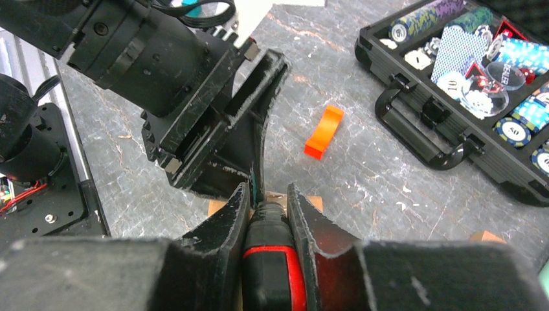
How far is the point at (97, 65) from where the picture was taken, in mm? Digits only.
139
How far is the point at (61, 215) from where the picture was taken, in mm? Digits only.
335
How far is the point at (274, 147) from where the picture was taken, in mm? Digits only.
394
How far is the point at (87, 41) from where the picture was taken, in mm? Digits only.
131
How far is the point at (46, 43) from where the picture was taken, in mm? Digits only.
130
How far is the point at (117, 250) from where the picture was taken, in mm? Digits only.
34
